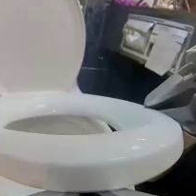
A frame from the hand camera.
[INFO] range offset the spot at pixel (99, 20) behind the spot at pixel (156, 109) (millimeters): 511
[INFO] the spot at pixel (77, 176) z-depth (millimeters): 83
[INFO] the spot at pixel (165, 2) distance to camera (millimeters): 876
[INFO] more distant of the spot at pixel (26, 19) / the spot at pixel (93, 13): spot at pixel (93, 13)
